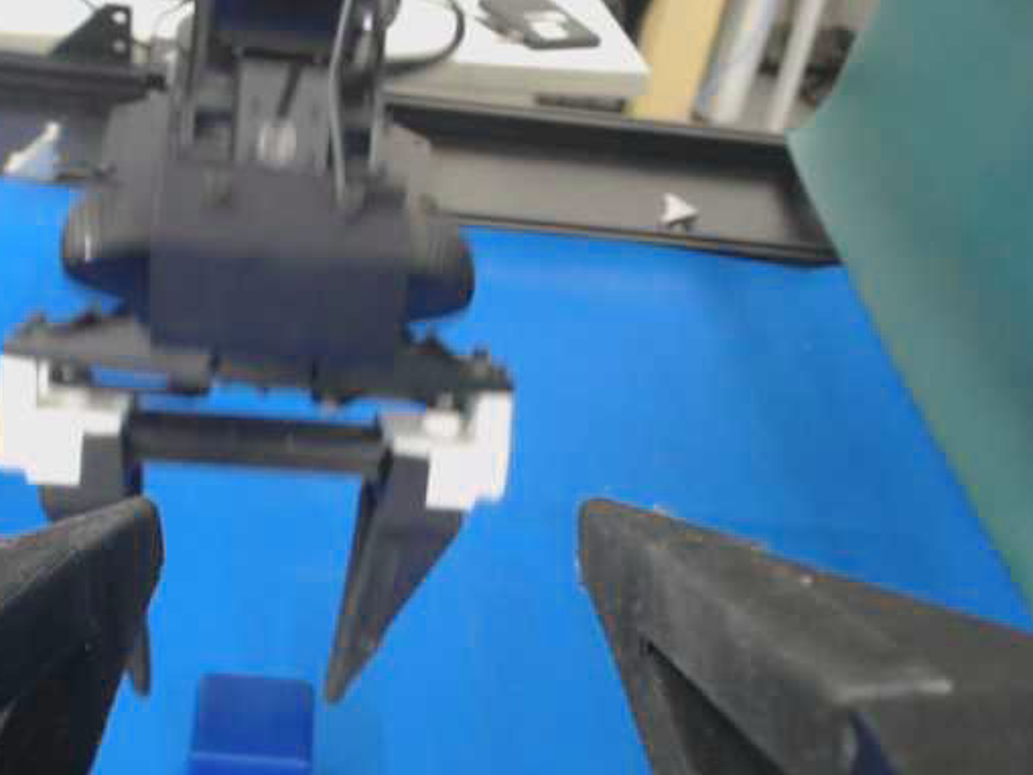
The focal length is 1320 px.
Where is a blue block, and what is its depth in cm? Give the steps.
Position in the image: (252, 737)
Edge pixels: (191, 750), (311, 758)
Size in pixels = √((311 − 191)² + (758 − 750)²) = 120 px
Physical size ≈ 3.8 cm
Distance from the camera = focal length × physical size ÷ size in pixels = 1320 × 3.8 ÷ 120 = 41.8 cm
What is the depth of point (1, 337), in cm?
63.6
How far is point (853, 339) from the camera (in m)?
0.75
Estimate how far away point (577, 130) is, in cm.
89.5
